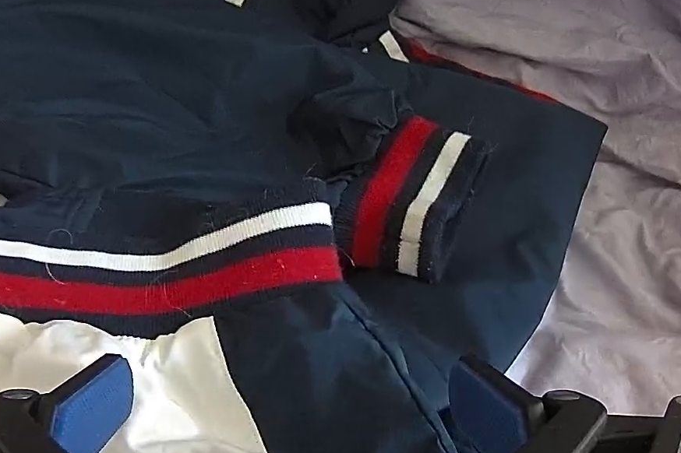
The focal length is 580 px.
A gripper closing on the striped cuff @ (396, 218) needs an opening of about 4.8 centimeters.
